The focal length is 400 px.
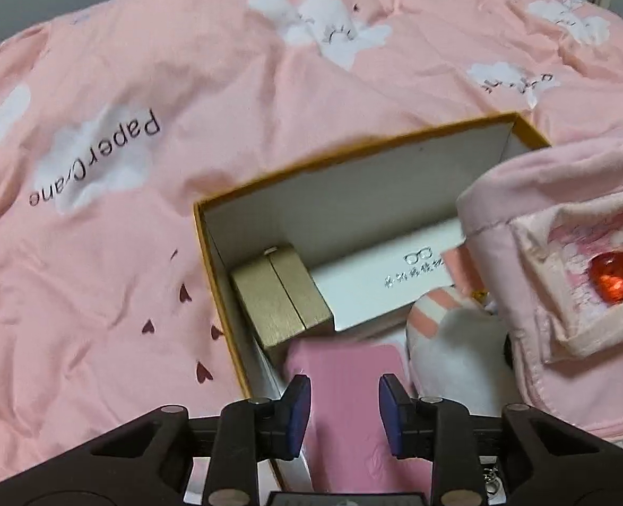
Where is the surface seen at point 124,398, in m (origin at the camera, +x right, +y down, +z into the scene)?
(-0.126, 0.093, 0.230)

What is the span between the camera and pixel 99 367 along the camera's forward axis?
0.815ft

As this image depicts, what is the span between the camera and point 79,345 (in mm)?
265

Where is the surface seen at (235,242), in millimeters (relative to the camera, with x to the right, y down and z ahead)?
(-44, -7, 230)

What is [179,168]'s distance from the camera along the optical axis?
0.357 m

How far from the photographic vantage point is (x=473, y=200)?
13.5 centimetres

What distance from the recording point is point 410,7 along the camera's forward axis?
557 millimetres

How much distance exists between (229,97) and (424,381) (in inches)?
12.19

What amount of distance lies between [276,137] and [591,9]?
859 millimetres

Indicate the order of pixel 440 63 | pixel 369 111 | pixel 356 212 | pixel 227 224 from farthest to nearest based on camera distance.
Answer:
pixel 440 63 > pixel 369 111 > pixel 356 212 > pixel 227 224

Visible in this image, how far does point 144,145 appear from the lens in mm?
369

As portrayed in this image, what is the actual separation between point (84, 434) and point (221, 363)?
0.112 metres

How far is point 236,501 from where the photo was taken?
58mm

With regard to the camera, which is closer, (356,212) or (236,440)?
(236,440)

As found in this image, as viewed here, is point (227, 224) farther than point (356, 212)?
No

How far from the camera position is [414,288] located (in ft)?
0.840

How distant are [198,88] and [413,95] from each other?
215 millimetres

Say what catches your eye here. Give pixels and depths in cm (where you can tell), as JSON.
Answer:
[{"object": "gold case", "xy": [282, 302], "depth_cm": 22.7}, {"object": "pink cloud-print duvet", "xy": [133, 201], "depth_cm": 36.0}, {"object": "open cardboard box", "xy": [218, 276]}, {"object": "white plush", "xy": [457, 350], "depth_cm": 19.3}, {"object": "white glasses box", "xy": [382, 276]}]
